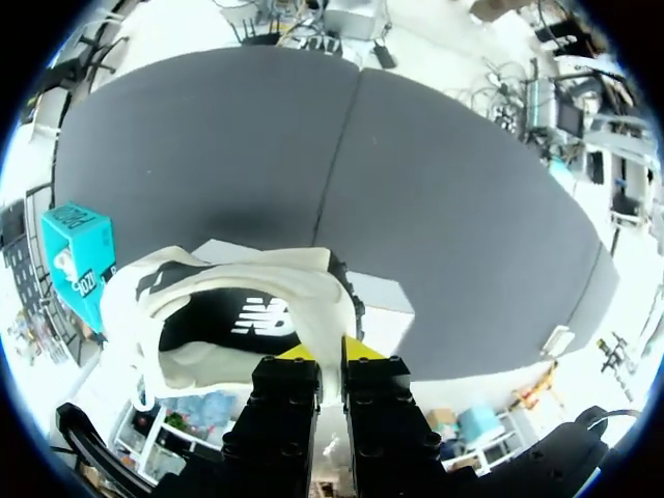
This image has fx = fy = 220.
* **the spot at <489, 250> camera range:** 388 mm
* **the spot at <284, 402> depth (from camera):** 66 mm
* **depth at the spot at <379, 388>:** 72 mm
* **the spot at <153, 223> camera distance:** 358 mm
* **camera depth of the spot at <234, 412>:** 1747 mm
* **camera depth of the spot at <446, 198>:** 351 mm
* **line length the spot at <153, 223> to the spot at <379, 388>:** 516 mm
